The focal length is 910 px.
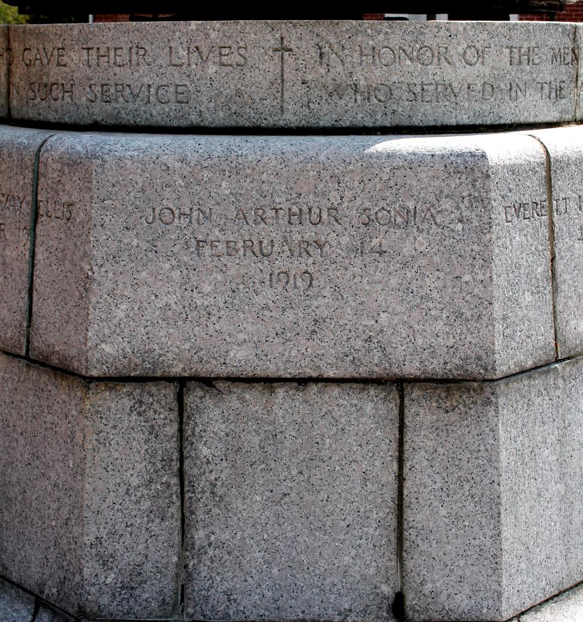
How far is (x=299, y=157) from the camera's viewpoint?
253 centimetres

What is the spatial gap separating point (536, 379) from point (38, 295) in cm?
154

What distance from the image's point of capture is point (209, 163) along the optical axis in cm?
253

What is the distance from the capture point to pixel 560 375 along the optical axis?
9.36ft

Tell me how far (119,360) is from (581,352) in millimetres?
1459

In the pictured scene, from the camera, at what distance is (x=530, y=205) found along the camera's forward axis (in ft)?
8.72

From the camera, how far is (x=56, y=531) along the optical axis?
2812 millimetres

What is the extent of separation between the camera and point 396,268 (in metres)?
2.56

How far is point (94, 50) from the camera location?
9.12 feet

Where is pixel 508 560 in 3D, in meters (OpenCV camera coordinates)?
(0.65, 0.75, 2.73)

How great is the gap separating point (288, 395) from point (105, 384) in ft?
1.75

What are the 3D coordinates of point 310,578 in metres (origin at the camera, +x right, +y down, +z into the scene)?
(0.06, 0.81, 2.73)

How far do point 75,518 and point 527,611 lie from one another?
142 cm

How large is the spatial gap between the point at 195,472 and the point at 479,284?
100 centimetres

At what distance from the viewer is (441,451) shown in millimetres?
2670

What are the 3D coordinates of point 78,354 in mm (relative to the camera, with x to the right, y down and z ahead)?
(-614, 125, 2611)

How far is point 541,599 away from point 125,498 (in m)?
1.35

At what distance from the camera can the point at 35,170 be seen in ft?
8.88
